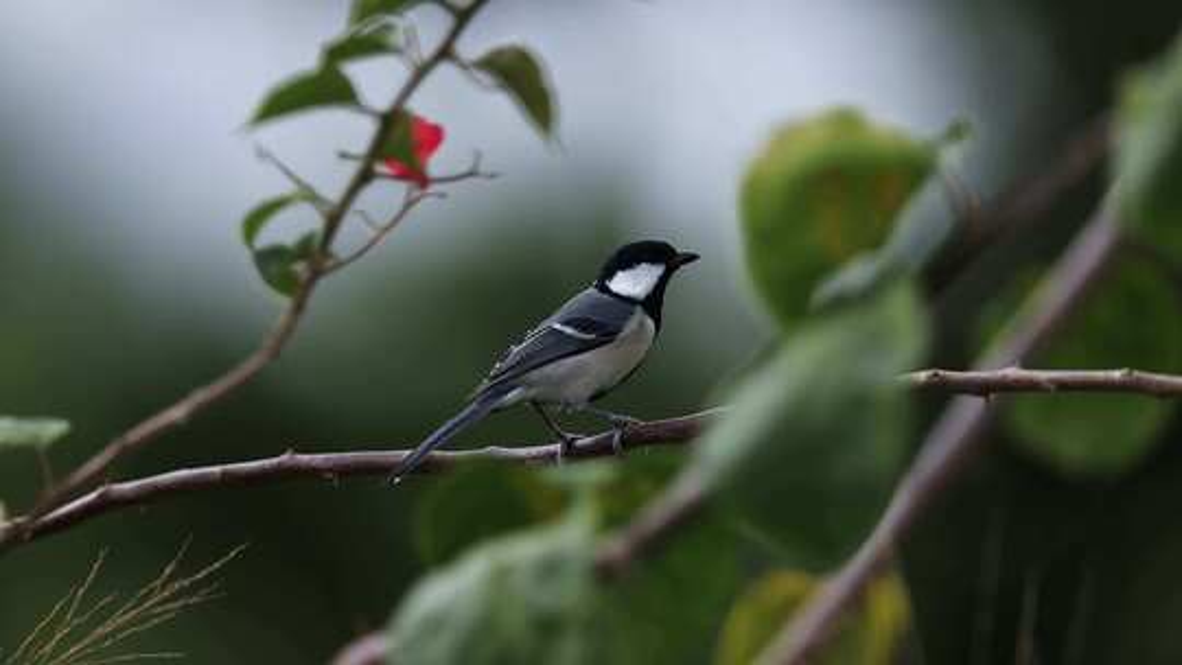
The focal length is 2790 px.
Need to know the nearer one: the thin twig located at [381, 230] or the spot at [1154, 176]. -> the spot at [1154, 176]
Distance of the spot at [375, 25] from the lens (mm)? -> 890 millimetres
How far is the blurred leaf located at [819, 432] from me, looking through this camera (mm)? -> 778 millimetres
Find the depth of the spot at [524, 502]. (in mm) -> 821 millimetres
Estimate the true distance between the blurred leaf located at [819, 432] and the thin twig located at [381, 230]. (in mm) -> 315 millimetres
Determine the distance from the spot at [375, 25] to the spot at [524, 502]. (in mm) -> 171 millimetres
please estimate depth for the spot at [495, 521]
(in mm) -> 822 millimetres
